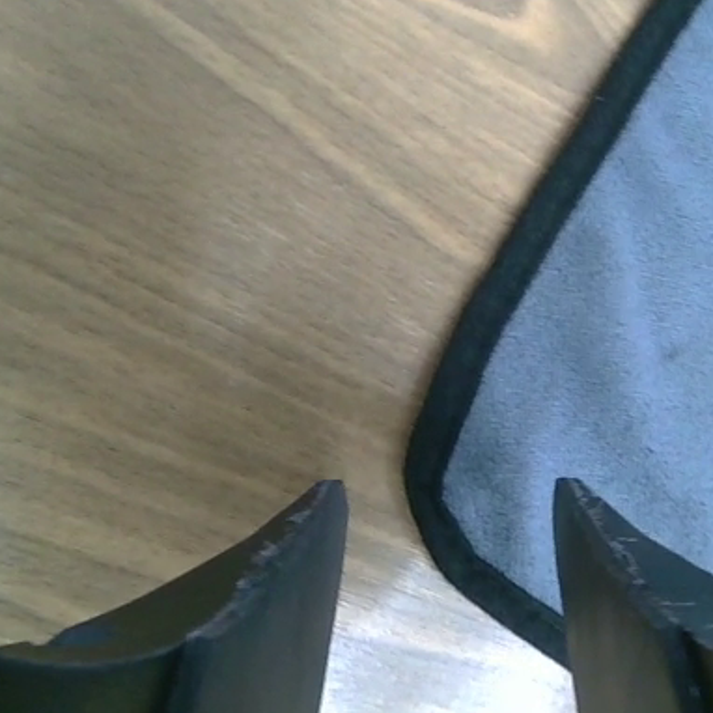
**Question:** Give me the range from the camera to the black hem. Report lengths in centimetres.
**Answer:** It's 17.2 cm away.

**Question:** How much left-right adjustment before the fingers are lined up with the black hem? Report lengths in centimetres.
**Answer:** About 0.8 cm to the right, I think.

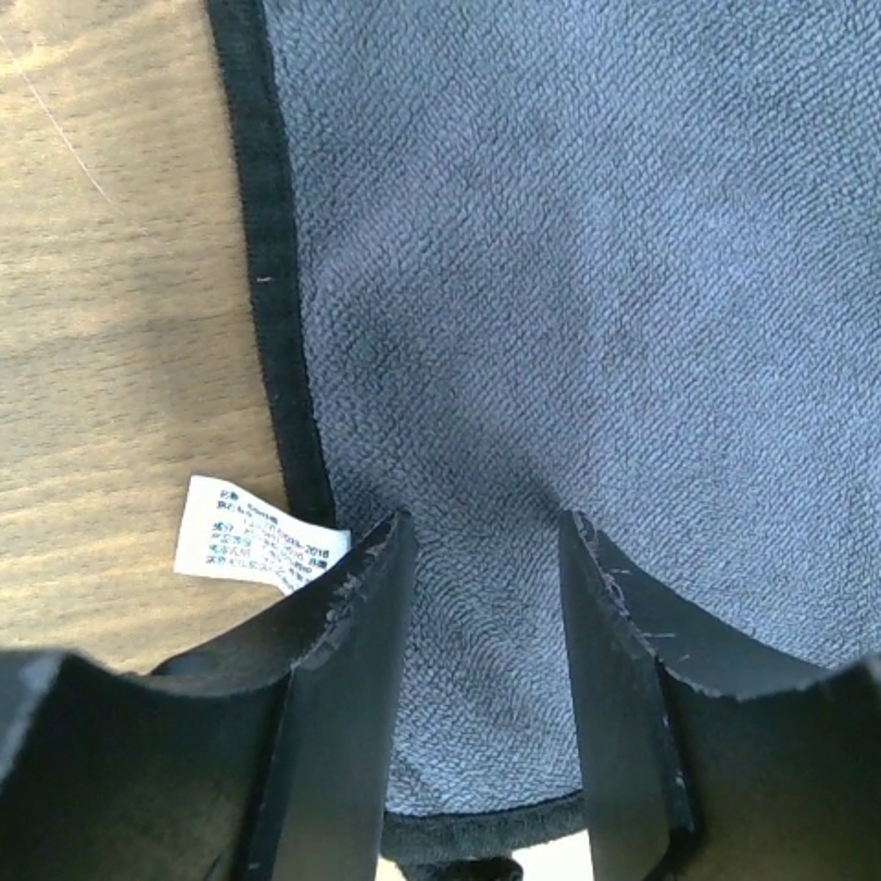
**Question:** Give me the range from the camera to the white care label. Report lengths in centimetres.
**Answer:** It's 14.8 cm away.

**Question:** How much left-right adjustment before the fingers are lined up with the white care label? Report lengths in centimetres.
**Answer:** About 5.0 cm to the left, I think.

